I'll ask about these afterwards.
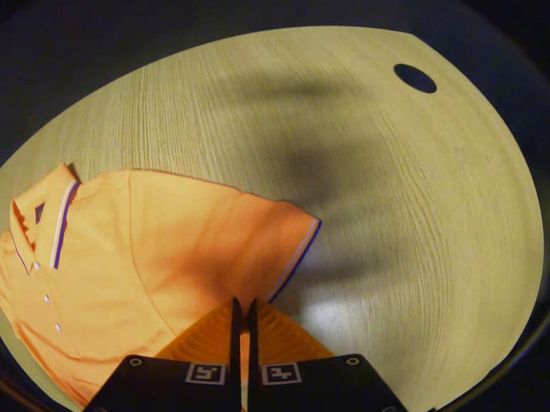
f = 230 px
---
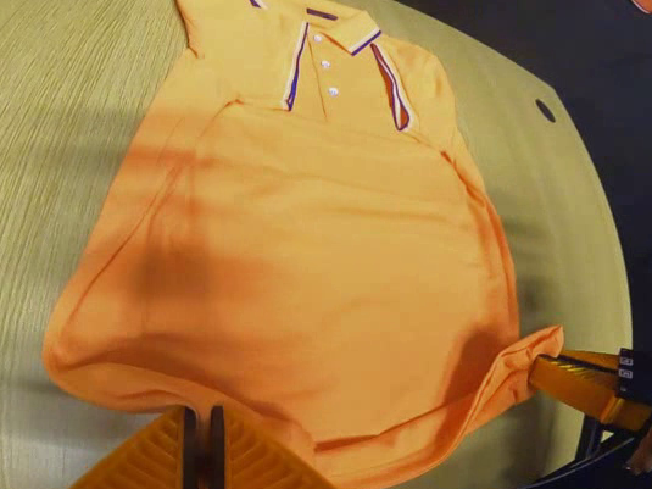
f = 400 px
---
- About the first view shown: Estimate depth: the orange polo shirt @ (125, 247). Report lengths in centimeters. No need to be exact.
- 14 centimeters
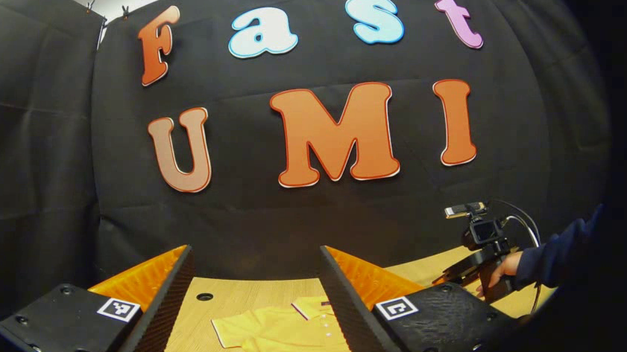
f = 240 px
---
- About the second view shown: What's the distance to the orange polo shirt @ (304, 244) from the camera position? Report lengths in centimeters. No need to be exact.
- 27 centimeters
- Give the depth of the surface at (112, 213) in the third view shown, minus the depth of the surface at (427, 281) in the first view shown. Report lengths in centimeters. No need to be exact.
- 61 centimeters
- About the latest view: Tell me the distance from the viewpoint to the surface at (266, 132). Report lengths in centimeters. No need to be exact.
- 76 centimeters
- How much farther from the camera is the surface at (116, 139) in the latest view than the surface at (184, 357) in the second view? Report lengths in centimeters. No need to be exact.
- 54 centimeters
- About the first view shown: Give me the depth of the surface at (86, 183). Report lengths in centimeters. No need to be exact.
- 16 centimeters
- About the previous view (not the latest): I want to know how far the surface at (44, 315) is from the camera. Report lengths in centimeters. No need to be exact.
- 17 centimeters
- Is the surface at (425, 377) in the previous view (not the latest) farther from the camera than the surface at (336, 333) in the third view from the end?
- Yes
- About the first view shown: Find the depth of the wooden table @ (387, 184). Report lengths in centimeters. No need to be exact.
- 15 centimeters
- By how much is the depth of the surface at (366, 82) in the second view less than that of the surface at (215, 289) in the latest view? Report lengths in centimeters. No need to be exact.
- 36 centimeters
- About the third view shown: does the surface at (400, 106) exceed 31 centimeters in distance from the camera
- Yes
